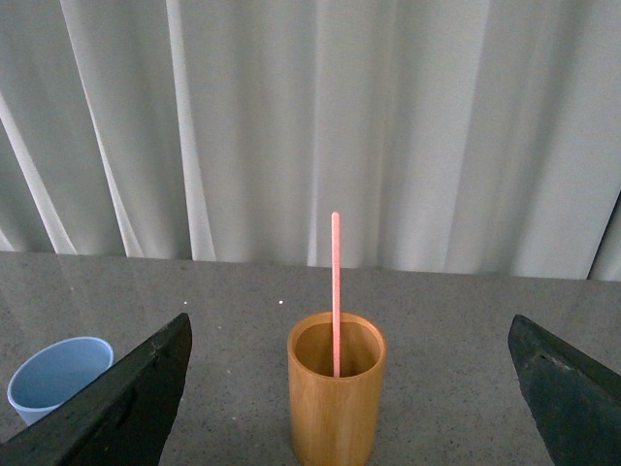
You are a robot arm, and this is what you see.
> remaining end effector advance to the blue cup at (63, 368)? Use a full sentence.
Ignoring sideways offset, the blue cup at (63, 368) is ahead of the fingertips along the gripper's axis by 17.0 cm.
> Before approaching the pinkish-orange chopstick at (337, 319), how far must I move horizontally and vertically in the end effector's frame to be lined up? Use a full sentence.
The sideways and vertical offset from the gripper's axis to the pinkish-orange chopstick at (337, 319) is 1.4 cm right and 16.4 cm down.
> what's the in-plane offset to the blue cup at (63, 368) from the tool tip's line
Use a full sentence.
Aligning the claw with the blue cup at (63, 368) in the gripper's frame takes 23.8 cm left and 21.3 cm down.
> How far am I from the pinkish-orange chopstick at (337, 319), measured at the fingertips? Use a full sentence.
The distance separating the pinkish-orange chopstick at (337, 319) from the fingertips is 24.7 cm.
